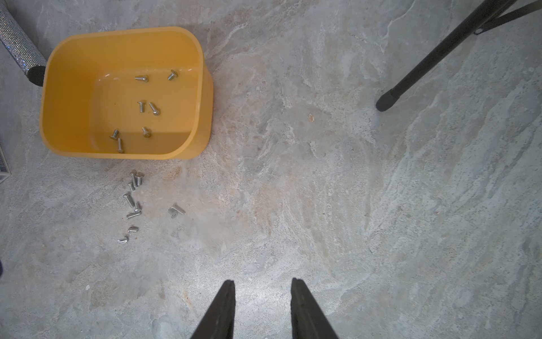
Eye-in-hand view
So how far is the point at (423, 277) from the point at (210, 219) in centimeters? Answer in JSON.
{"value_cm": 29.8}
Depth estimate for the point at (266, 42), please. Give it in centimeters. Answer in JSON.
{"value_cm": 29.8}
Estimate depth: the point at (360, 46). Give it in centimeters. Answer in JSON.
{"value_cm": 27.5}
